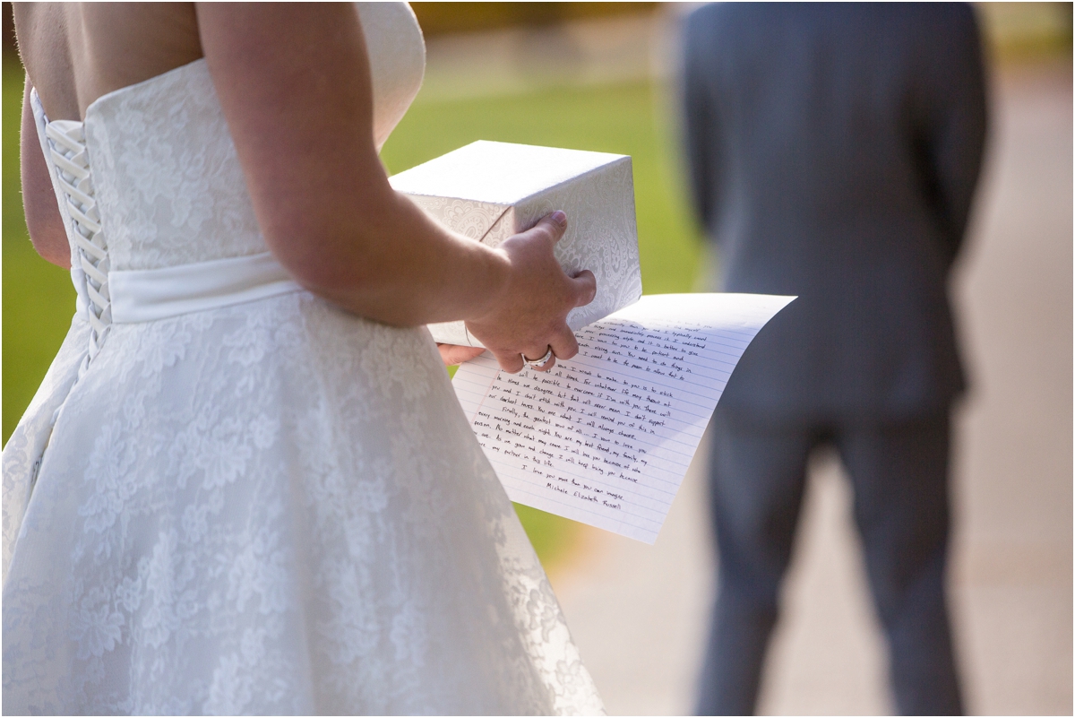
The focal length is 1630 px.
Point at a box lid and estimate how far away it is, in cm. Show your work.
Pixel: (499, 172)
Opposite edges: (389, 181), (625, 157)
Size in pixels = sqrt((625 - 389)^2 + (181 - 157)^2) = 237 px
Real size: about 15.9 cm
Depth = focal length * real size / size in pixels = 1630 * 15.9 / 237 = 109.4 cm
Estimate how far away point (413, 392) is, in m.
0.982
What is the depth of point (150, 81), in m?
0.933
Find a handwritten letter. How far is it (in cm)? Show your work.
Pixel: (614, 410)
Opposite edges: (501, 480), (788, 297)
Size in pixels = sqrt((788 - 501)^2 + (480 - 297)^2) = 340 px
Real size: about 22.7 cm
Depth = focal length * real size / size in pixels = 1630 * 22.7 / 340 = 108.8 cm
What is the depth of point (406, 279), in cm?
93.0
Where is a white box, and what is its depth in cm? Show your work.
Pixel: (527, 197)
Opposite edges: (399, 173), (636, 246)
Size in pixels = sqrt((636 - 399)^2 + (246 - 173)^2) = 248 px
Real size: about 16.6 cm
Depth = focal length * real size / size in pixels = 1630 * 16.6 / 248 = 109.1 cm
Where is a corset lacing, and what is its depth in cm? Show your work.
Pixel: (84, 226)
Opposite edges: (64, 120), (84, 372)
Size in pixels = sqrt((84 - 64)^2 + (372 - 120)^2) = 253 px
Real size: about 15.6 cm
Depth = focal length * real size / size in pixels = 1630 * 15.6 / 253 = 100.5 cm
